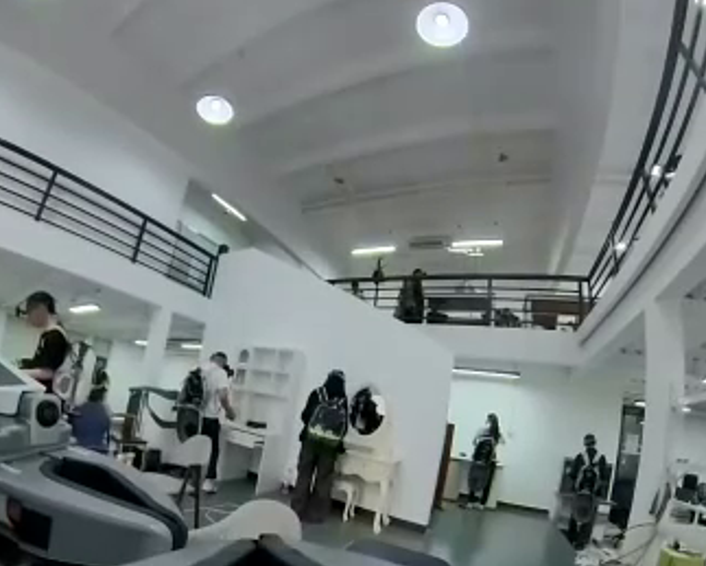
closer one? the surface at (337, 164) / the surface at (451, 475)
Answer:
The surface at (451, 475), it seems.
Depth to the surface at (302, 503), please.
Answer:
Roughly 2.70 m.
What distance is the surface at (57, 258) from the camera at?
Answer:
I'd estimate 3.19 m.
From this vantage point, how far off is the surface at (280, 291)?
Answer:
Close to 4.73 m.
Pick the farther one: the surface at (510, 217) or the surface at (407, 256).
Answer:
That would be the surface at (407, 256).
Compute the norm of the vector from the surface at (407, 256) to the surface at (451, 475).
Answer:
That's roughly 5.32 m.
